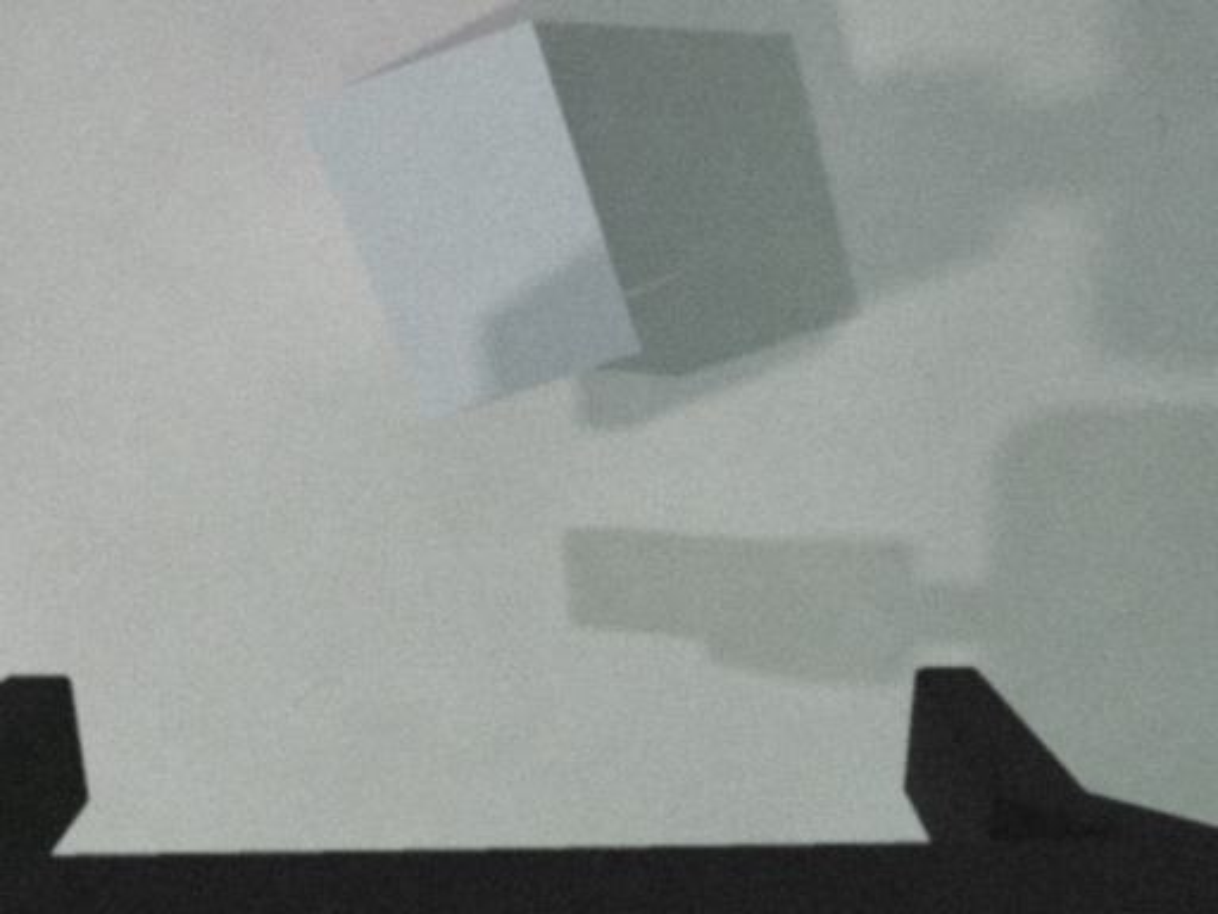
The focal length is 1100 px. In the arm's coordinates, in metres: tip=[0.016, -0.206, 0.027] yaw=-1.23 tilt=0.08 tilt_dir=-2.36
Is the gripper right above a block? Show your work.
Block: pixel (474, 222)
Going straight down, the gripper lands at: (509, 516)
Error right in the picture ≈ -0.003 m
Error up in the picture ≈ 0.051 m
Picture right, in the arm's axes = (cos(yaw), sin(yaw)) = (cos(-1.23), sin(-1.23)) = (0.334, -0.942)
Picture up, in the arm's axes = (-sin(yaw), cos(yaw)) = (0.942, 0.334)
Move = error right * picture right + error up * picture up = -0.003 * (0.334, -0.942) + 0.051 * (0.942, 0.334) = (0.047, 0.020) m
Goal = tip + move = (0.016, -0.206) + (0.047, 0.020) = (0.063, -0.186) m
Length of the move = sqrt(0.047^2 + 0.020^2) = 0.051 m
Lined up (within 0.02 m)? 0.051 >= 0.02, so no
